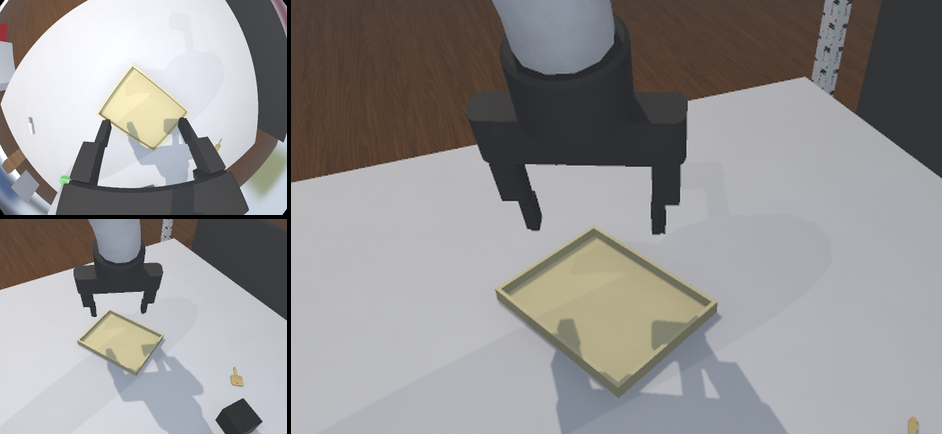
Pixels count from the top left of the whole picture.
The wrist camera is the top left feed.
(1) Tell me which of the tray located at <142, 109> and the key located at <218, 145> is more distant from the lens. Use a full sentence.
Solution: Of the tray located at <142, 109> and the key located at <218, 145>, the one farther from the camera is the key.
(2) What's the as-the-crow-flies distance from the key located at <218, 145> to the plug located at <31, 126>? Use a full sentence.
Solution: The Euclidean distance from the key located at <218, 145> to the plug located at <31, 126> measures 22.4 inches.
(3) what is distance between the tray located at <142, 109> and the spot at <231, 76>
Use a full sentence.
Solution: The segment joining the tray located at <142, 109> and the spot at <231, 76> has a length of 9.9 inches.
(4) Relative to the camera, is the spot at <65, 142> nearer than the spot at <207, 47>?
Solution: no
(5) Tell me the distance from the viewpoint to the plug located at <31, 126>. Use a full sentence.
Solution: From where the picture was taken, the plug located at <31, 126> is about 7.8 inches away.
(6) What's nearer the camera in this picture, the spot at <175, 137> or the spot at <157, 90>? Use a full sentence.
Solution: When the spot at <175, 137> and the spot at <157, 90> are compared by distance to the camera, the closer is the spot at <157, 90>.
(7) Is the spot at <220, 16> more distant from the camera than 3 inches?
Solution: yes
